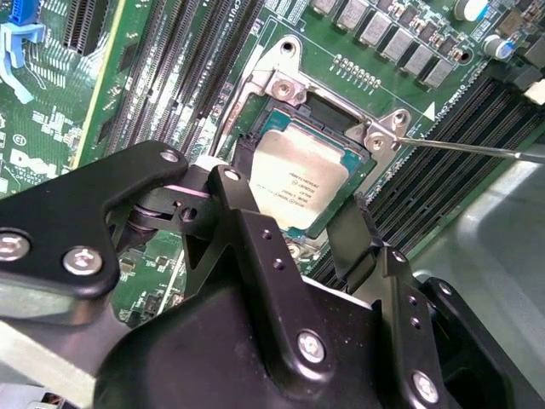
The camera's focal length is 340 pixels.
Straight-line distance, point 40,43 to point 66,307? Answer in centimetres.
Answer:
11 cm
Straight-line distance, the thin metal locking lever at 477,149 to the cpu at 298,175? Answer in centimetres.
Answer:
7 cm
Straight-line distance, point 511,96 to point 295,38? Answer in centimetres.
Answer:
9 cm
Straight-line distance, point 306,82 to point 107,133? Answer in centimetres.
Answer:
8 cm
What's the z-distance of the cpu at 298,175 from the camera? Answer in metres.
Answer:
The camera is 0.15 m from the cpu at 298,175.
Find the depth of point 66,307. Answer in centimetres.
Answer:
Close to 6 cm.
